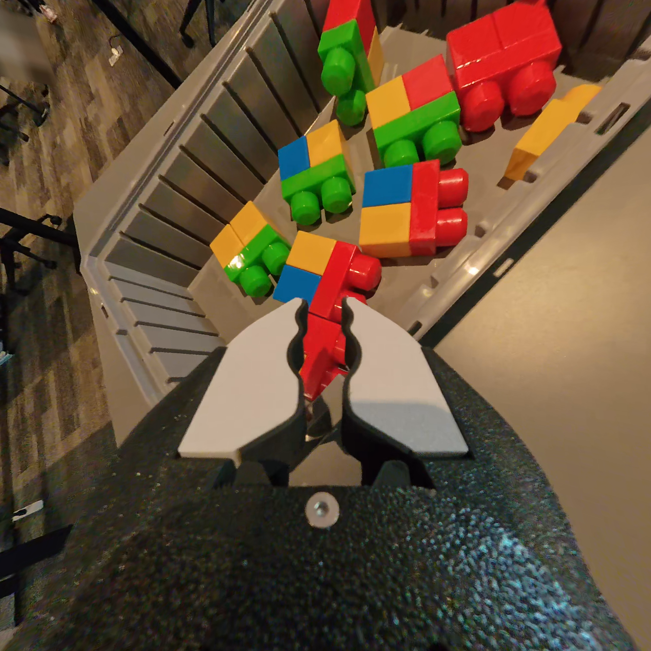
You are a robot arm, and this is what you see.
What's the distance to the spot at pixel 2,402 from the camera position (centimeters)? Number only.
200.5
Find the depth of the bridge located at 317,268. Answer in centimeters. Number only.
22.8
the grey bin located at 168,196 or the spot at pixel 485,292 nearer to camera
spot at pixel 485,292
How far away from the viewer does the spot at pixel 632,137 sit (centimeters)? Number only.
18.9
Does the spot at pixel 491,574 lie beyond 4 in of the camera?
No.
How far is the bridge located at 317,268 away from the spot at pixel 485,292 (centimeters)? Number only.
13.2
